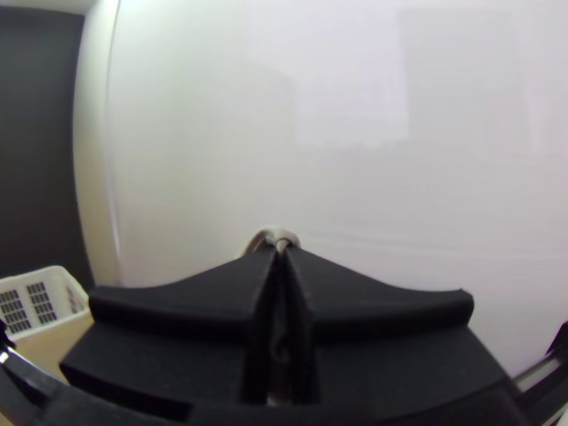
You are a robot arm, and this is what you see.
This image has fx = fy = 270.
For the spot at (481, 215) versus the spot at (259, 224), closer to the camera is the spot at (481, 215).
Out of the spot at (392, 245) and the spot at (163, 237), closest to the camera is the spot at (392, 245).
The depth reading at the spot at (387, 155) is 397 mm.
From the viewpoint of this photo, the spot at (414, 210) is 392 mm away.
